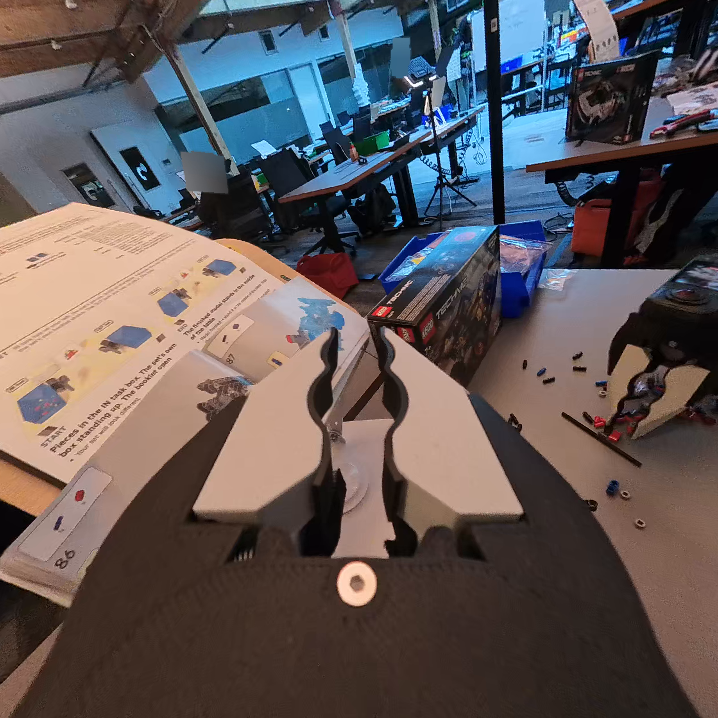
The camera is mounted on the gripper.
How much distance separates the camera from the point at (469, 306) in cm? 45cm
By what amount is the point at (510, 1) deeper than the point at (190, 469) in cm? 395cm
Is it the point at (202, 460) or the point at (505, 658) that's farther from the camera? the point at (202, 460)
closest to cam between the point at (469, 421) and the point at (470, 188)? the point at (469, 421)
